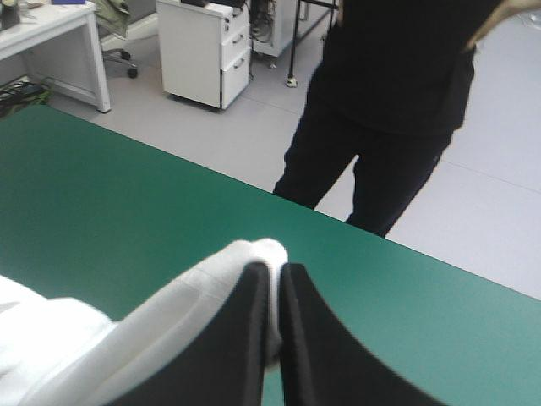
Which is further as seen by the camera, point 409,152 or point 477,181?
point 477,181

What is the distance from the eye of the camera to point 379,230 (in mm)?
1271

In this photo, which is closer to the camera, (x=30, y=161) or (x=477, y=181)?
(x=30, y=161)

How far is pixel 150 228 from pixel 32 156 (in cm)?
33.6

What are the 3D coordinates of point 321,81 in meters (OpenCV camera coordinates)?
(0.126, -0.246, 1.011)

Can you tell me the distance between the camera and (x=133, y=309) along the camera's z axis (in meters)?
0.637

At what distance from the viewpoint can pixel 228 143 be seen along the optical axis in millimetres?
2320

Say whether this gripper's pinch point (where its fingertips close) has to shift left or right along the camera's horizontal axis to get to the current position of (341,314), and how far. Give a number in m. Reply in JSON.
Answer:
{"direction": "right", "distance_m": 0.113}

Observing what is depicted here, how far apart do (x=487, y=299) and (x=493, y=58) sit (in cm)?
348.2

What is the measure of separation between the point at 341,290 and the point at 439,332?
161 mm

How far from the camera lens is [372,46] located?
85.6 centimetres

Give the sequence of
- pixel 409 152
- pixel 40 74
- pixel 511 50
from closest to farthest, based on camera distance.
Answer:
1. pixel 409 152
2. pixel 40 74
3. pixel 511 50

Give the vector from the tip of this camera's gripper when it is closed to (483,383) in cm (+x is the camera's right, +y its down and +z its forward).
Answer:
(30.4, 25.4, 48.0)

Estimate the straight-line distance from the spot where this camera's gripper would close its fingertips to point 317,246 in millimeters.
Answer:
660

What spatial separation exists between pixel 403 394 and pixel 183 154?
220.1 centimetres

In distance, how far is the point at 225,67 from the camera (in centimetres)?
236.2

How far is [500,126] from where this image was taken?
2733mm

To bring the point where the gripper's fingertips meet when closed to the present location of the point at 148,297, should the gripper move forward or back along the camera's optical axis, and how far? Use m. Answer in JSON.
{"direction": "forward", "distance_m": 0.534}

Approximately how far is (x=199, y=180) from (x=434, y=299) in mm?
500

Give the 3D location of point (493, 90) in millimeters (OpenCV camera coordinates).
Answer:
(1661, -686, 3129)

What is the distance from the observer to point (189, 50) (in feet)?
7.633

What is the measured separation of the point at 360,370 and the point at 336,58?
929 mm

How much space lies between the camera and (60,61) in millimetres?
2351

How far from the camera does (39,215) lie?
0.761 metres

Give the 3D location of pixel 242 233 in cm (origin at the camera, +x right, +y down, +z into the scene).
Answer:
(-5.1, 9.4, 77.7)

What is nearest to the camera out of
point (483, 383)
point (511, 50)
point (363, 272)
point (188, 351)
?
point (188, 351)

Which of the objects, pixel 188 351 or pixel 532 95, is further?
pixel 532 95
